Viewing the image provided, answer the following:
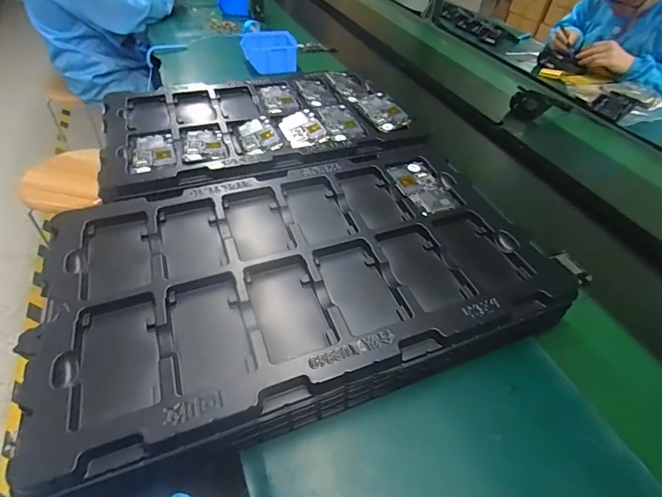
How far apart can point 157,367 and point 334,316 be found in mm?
175

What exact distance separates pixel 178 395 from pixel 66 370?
0.109 metres

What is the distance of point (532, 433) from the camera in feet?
1.254

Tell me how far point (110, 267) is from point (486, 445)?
462 mm

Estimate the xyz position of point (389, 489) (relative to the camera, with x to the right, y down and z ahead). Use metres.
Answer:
(0.056, 0.229, 0.363)

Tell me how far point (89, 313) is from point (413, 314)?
0.335 meters

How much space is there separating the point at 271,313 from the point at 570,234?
2.392 feet

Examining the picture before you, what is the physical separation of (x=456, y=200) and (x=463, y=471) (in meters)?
0.345

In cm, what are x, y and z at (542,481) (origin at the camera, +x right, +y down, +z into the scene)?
(20.2, 22.2, 35.7)

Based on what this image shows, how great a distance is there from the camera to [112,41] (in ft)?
4.114

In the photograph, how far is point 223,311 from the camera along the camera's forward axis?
1.401ft

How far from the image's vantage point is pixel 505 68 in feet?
4.124

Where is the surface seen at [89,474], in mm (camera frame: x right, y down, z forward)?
(-190, 178, 309)

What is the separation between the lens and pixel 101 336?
1.284ft

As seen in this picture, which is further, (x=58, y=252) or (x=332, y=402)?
(x=58, y=252)

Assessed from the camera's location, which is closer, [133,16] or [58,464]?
[58,464]

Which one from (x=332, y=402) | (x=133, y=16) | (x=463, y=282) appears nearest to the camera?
(x=332, y=402)

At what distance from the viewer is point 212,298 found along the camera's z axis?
0.431 meters

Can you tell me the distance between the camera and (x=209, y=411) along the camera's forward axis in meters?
0.329

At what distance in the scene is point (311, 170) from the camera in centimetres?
58.0

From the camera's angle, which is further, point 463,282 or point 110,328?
point 463,282

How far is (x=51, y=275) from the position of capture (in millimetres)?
426

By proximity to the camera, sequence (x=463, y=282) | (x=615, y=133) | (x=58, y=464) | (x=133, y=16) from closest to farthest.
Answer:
(x=58, y=464) → (x=463, y=282) → (x=615, y=133) → (x=133, y=16)
